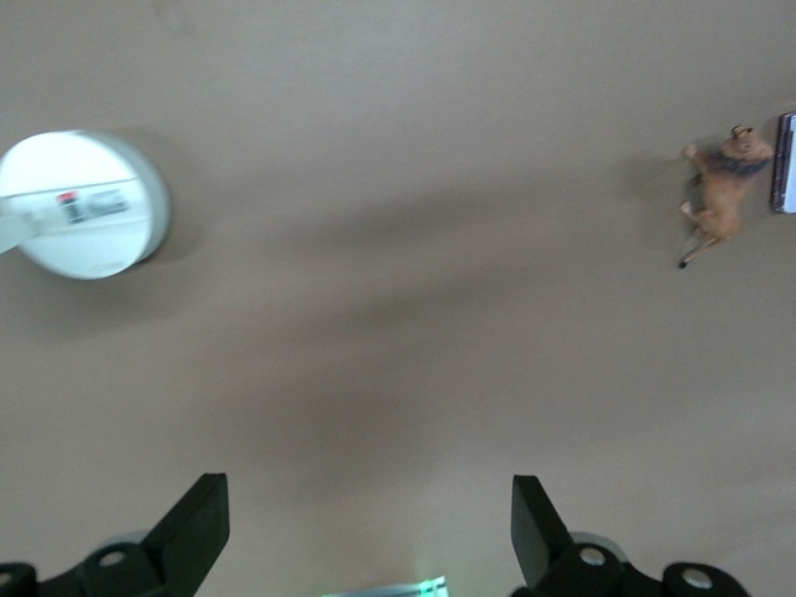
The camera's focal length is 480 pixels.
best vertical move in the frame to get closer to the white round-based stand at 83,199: up
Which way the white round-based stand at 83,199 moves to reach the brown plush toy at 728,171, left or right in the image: right.
